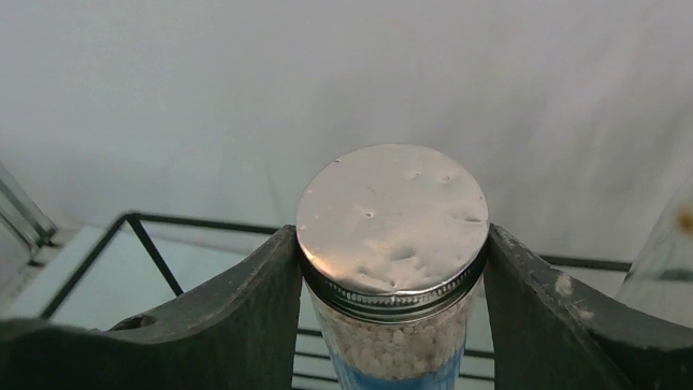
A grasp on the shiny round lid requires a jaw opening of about 2.1 in.
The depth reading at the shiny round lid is 5.3 in.
